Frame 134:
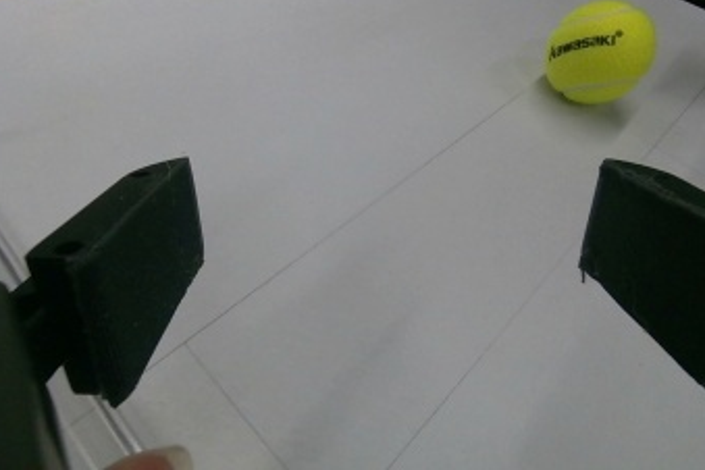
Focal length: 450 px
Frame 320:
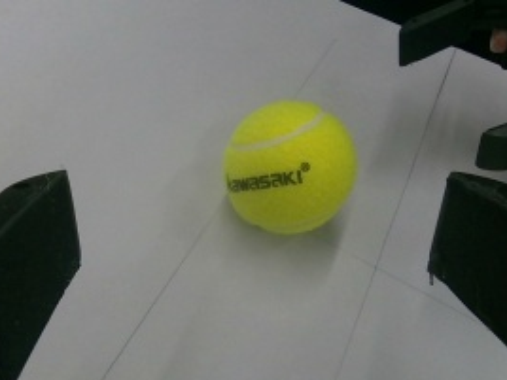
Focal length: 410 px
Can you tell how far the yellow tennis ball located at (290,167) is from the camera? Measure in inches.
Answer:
roughly 7.1 inches
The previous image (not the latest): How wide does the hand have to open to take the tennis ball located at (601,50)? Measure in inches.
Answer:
roughly 2.5 inches
